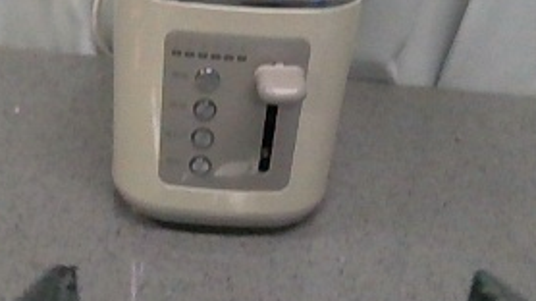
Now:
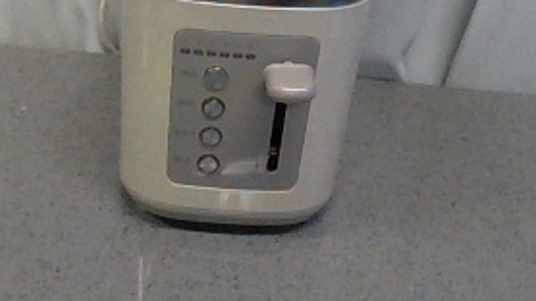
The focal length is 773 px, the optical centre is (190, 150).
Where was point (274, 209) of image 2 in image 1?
[267, 210]
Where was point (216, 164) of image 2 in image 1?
[209, 166]
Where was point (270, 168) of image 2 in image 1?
[262, 170]
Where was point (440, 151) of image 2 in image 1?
[432, 152]
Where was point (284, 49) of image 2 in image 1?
[275, 50]
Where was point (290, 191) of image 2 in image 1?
[282, 193]
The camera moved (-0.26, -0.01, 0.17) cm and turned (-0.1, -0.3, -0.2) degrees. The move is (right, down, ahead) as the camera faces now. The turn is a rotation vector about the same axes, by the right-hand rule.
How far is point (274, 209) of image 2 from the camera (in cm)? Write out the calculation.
Match in image 1: (267, 210)
Lens distortion: small
Without the rotation = (267, 210) rotated by (0.1, 0.3, 0.2) degrees = (271, 209)
Disparity in x = 271 - 274 = -3 px, too small to triangulate
Depth ≈ 51.2 cm
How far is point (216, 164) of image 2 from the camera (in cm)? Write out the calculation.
Match in image 1: (209, 166)
Lens distortion: small
Without the rotation = (209, 166) rotated by (0.1, 0.3, 0.2) degrees = (213, 165)
Disparity in x = 213 - 216 = -3 px, too small to triangulate
Depth ≈ 49.0 cm
